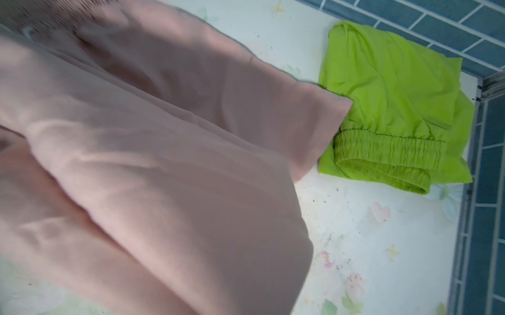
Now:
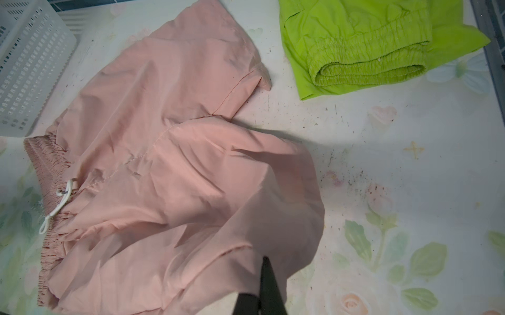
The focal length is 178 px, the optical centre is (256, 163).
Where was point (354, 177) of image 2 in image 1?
[342, 263]
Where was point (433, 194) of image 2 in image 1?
[393, 293]
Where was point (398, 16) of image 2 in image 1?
[424, 136]
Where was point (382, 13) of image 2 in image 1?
[412, 124]
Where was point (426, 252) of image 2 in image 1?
out of view
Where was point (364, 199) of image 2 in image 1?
[344, 284]
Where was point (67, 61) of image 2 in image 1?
out of view
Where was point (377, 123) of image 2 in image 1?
[373, 218]
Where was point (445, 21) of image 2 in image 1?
[451, 150]
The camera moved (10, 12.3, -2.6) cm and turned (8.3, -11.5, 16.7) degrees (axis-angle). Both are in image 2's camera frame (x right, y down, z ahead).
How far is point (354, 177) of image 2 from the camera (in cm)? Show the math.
Same point in image 1: (342, 263)
Lens distortion: small, but non-square pixels can throw off triangulation
Depth by eye ≈ 27.1 cm
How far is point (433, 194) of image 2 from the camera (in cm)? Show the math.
Same point in image 1: (393, 293)
Lens distortion: small, but non-square pixels can throw off triangulation
Depth by eye ≈ 24.6 cm
